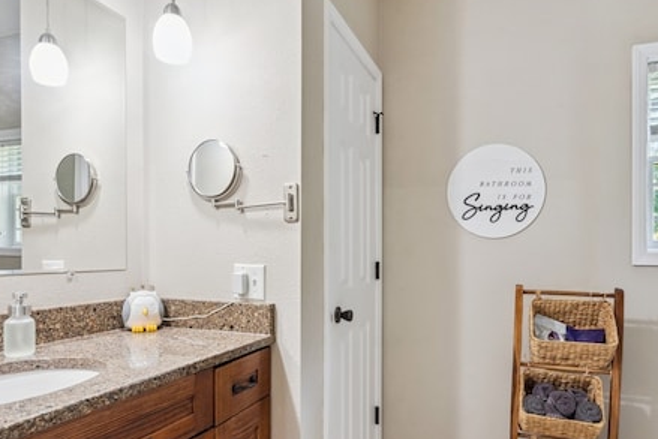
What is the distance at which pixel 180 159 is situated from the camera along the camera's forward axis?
1635mm

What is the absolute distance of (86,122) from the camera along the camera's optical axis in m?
1.55

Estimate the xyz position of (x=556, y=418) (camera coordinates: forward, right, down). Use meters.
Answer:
(1.52, 0.90, 0.79)

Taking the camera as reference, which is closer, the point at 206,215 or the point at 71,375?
the point at 71,375

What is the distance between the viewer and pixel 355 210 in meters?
1.88

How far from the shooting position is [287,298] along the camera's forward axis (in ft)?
4.58

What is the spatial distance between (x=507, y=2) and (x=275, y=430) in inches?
85.2

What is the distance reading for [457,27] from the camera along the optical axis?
213cm

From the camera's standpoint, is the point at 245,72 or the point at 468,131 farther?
the point at 468,131

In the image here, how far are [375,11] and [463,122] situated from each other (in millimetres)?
740

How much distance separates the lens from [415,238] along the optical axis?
7.06ft

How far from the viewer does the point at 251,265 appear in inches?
57.5

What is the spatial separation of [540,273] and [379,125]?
42.8 inches

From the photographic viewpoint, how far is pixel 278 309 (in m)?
1.41

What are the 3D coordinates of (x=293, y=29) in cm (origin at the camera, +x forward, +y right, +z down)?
(145, -11, -63)

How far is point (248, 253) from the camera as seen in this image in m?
1.48

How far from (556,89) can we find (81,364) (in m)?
2.14

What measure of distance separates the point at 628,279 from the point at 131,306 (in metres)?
2.04

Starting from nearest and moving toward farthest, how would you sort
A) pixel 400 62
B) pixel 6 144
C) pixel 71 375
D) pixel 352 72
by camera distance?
pixel 71 375 < pixel 6 144 < pixel 352 72 < pixel 400 62

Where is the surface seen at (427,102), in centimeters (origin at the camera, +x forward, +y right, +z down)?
(217, 52, -60)

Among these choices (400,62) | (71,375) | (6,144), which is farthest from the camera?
(400,62)

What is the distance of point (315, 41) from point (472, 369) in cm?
165
